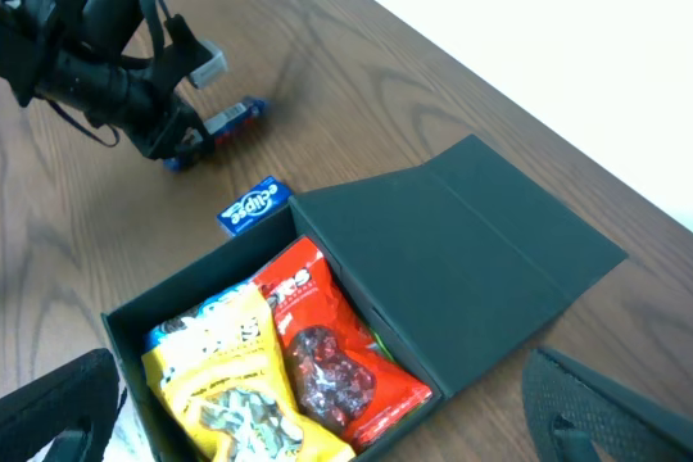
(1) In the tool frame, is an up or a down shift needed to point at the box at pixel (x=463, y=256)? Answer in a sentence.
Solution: In the gripper's own frame, the vertical direction toward the box at pixel (x=463, y=256) is down.
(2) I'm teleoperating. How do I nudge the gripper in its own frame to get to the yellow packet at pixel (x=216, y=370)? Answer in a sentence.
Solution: The gripper should go 7.2 cm left, 15.1 cm down and 16.3 cm forward.
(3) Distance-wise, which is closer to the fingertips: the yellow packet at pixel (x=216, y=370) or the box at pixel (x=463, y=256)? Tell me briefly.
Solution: The nearer one: the yellow packet.
